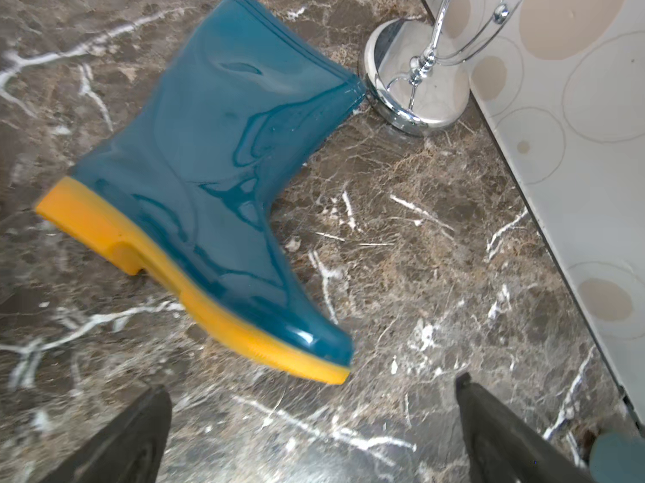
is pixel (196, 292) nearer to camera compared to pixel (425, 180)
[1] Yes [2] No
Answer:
[1] Yes
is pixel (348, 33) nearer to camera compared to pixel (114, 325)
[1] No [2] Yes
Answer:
[1] No
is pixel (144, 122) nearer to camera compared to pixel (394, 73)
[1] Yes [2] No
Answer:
[1] Yes
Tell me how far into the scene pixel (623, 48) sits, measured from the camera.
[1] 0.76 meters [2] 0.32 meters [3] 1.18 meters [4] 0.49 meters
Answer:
[2] 0.32 meters
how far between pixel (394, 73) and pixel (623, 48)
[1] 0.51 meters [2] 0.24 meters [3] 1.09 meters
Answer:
[2] 0.24 meters
